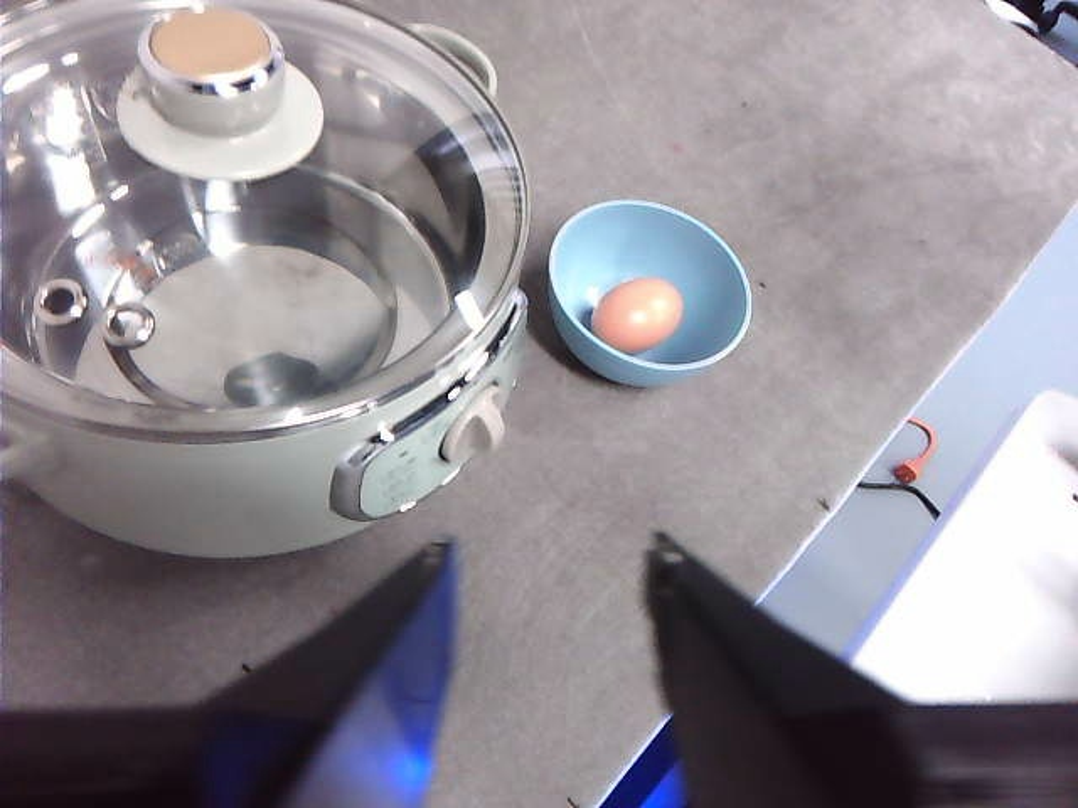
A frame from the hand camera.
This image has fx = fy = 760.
Q: Given a maximum jaw aperture of 5 inches, is the egg narrow enough to be grasped between the jaws?
A: yes
Q: Is the lid supposed to come closer to the camera or go farther from the camera to get to the egg?
A: farther
Q: Which horizontal direction in the frame leads the egg to the lid?
A: left
Q: What vertical direction in the picture is the egg from the lid, up or down?
A: down
